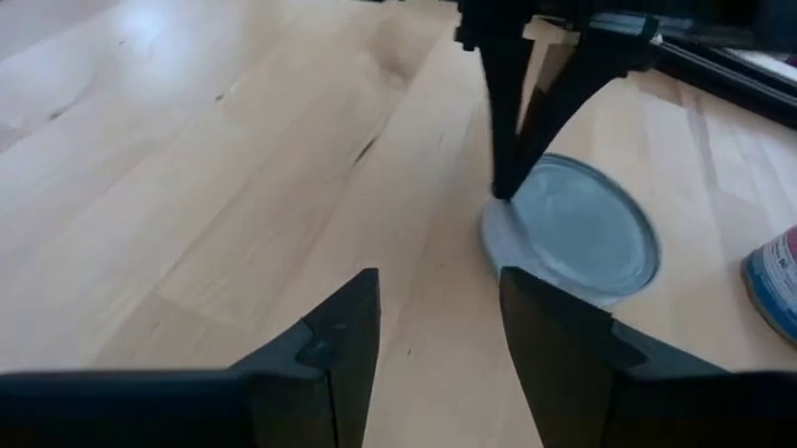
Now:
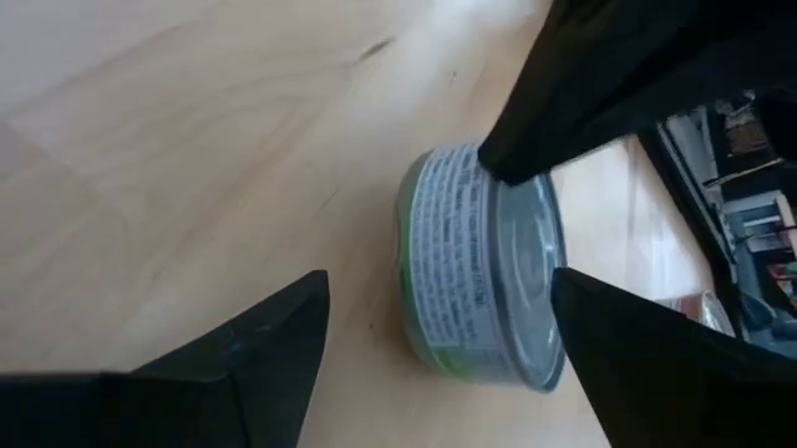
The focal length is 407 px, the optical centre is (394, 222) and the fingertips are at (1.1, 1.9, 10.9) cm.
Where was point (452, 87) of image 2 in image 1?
[442, 145]
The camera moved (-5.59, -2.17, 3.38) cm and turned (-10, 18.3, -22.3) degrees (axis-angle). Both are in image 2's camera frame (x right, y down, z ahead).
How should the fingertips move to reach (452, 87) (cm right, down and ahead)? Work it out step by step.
Match in image 1: (442, 145)
Lens distortion: small
With the camera's turn undone = (442, 145) rotated by (10, -18.3, 22.3) degrees = (355, 69)
Shift in x = 355 - 452 = -97 px
Pixels from centre = 355 - 394 = -39 px
Depth = (focal length × move right - pixels from centre × move ahead) / shift = (407 × (-5.59) - (-39) × 3.38) / (-97) = (-2275.13 - (-131.82)) / (-97) = -2143.31 / (-97) = 22.1 cm
Right of the camera = (x - centre x) × depth / focal length = (452 - 394) × 22.1 / 407 = 3.1 cm
Down from the camera = (y - centre y) × depth / focal length = (87 - 222) × 22.1 / 407 = -7.3 cm
Offset = (right, down, depth) - fingertips = (3.1, -7.3, 22.1) - (1.1, 1.9, 10.9) = (2.0, -9.2, 11.2) cm
Would the fingertips close on that exact spot? no
